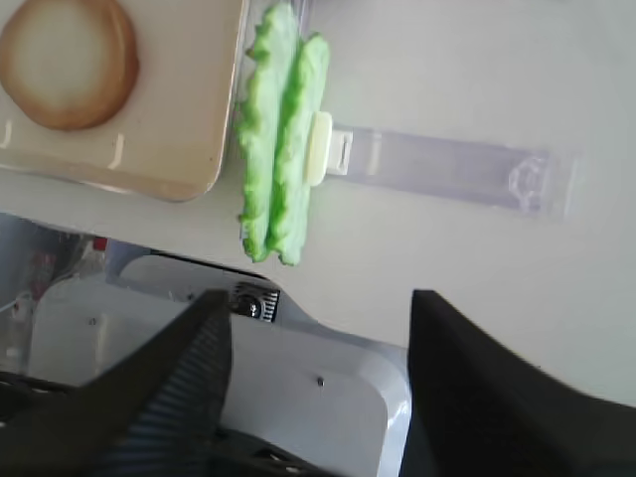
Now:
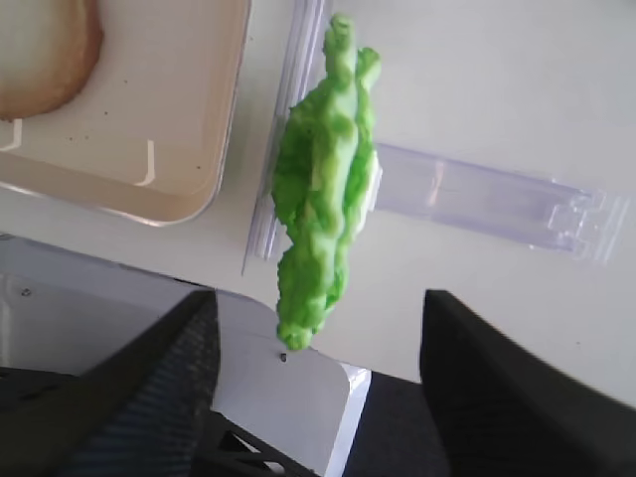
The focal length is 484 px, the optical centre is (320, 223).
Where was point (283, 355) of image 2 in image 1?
[320, 379]
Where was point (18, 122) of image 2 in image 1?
[76, 132]
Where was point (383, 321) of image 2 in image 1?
[369, 288]
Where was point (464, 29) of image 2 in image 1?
[413, 26]
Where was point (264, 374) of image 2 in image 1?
[302, 399]
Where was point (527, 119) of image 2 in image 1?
[476, 95]
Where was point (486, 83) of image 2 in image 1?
[437, 68]
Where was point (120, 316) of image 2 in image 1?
hidden
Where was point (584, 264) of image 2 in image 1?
[550, 222]
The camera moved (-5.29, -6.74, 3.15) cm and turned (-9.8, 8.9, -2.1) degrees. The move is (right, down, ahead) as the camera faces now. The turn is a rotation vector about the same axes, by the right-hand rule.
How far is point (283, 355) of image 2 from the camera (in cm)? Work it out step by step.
In image 1: (320, 379)
Lens distortion: small
Without the rotation = (320, 379) rotated by (9.8, -8.9, 2.1) degrees = (241, 291)
Shift in y = 291 − 355 = -64 px
Pixels from centre = 291 − 223 = 68 px
Depth = (focal length × move down − pixels from centre × move ahead) / shift = (484 × (-6.74) − 68 × 3.15) / (-64) = (-3262.16 − 214.2) / (-64) = -3476.36 / (-64) = 54.3 cm
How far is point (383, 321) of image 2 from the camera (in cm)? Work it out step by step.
In image 1: (369, 288)
Lens distortion: small
Without the rotation = (369, 288) rotated by (9.8, -8.9, 2.1) degrees = (292, 205)
Shift in y = 205 − 321 = -116 px
Pixels from centre = 205 − 223 = -18 px
Depth = (focal length × move down − pixels from centre × move ahead) / shift = (484 × (-6.74) − (-18) × 3.15) / (-116) = (-3262.16 − (-56.7)) / (-116) = -3205.46 / (-116) = 27.6 cm
